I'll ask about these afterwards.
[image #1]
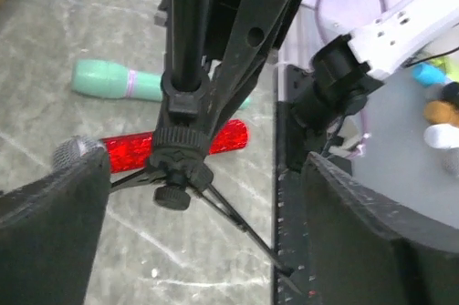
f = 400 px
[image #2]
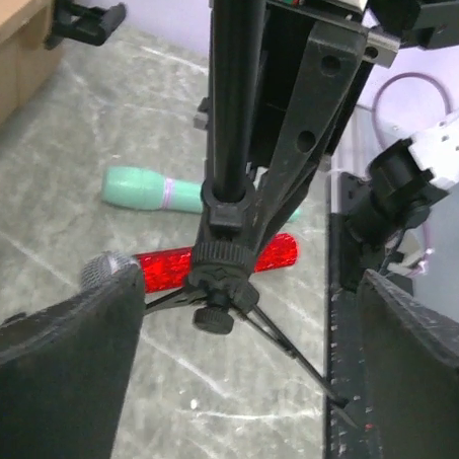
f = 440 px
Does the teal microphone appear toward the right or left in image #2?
Left
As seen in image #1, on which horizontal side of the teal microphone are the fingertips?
Right
